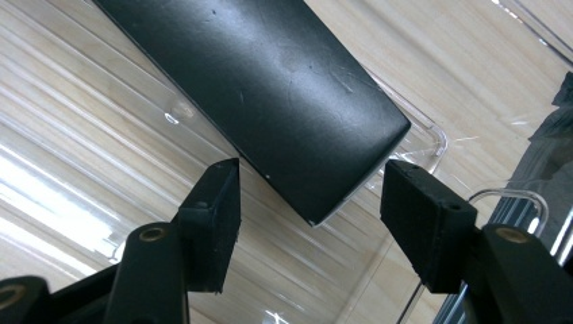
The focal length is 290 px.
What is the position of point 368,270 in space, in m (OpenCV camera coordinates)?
(0.045, 0.058, 0.158)

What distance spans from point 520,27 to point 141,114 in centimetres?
23.3

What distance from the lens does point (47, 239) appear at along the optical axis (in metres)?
0.130

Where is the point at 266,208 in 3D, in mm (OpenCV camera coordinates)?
(-9, 23, 148)

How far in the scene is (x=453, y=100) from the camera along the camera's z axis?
17.4cm

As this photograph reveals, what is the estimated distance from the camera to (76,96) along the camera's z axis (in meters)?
0.134

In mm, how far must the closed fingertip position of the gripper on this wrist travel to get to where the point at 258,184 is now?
42

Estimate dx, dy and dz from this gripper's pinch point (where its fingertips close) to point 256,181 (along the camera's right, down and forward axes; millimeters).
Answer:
(-24, 1, 35)

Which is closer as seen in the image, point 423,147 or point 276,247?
point 276,247

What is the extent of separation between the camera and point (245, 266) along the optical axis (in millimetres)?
145

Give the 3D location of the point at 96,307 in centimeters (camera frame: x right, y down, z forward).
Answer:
(-3.9, 3.0, 6.1)

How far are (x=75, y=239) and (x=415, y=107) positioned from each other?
7.36 inches

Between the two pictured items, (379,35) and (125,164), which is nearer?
(125,164)

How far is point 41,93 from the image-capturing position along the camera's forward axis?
0.433 feet

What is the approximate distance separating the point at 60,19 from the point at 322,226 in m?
0.160

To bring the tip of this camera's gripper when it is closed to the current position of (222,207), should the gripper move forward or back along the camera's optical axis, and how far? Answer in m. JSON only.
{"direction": "back", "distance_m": 0.035}

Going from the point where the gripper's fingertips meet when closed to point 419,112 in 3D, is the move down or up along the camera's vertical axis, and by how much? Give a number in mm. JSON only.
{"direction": "up", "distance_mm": 37}

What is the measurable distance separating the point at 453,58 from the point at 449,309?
5.73 inches

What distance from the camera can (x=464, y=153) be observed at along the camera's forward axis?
0.570 feet

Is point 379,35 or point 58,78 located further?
point 379,35

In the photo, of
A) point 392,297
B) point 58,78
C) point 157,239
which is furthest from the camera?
point 392,297

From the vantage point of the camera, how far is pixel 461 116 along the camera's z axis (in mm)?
175

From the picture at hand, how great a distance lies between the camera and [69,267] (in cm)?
13.1

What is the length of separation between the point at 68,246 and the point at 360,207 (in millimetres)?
142

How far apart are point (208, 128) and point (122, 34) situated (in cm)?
6.1

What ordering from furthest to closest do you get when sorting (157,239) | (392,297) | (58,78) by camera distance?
1. (392,297)
2. (58,78)
3. (157,239)

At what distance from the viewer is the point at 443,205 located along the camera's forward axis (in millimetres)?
71
